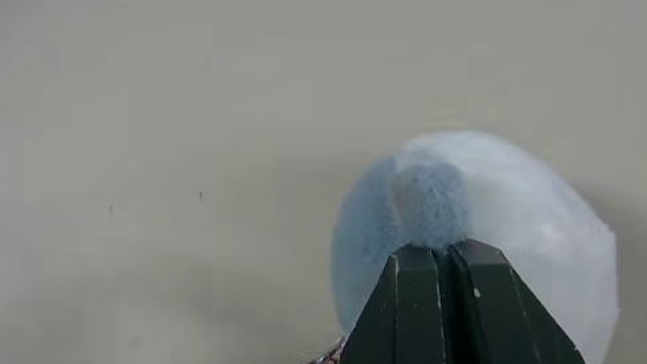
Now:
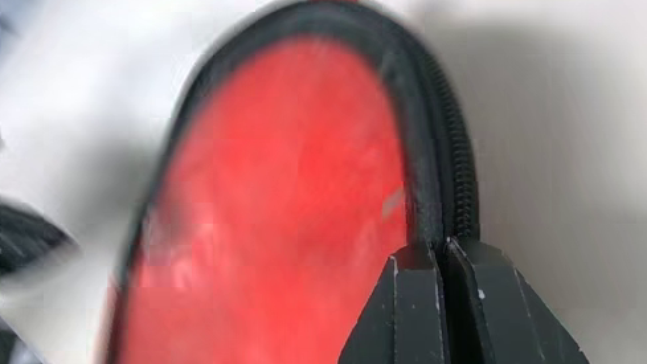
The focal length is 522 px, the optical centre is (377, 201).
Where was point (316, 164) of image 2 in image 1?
out of view
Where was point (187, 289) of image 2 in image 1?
out of view
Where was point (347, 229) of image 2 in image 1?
out of view
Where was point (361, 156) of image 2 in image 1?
out of view
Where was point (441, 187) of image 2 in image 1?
moved
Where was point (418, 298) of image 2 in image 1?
on the gripper
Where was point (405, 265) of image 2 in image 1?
on the gripper
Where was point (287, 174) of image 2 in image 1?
out of view
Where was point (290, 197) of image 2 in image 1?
out of view
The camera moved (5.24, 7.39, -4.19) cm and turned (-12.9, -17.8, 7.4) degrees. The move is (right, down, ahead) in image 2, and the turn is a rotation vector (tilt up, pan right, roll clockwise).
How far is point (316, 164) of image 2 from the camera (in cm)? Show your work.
In image 1: out of view, so can't triangulate
Estimated depth ≈ 14.3 cm
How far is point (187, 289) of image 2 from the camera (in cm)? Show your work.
In image 1: out of view, so can't triangulate
Estimated depth ≈ 17.8 cm
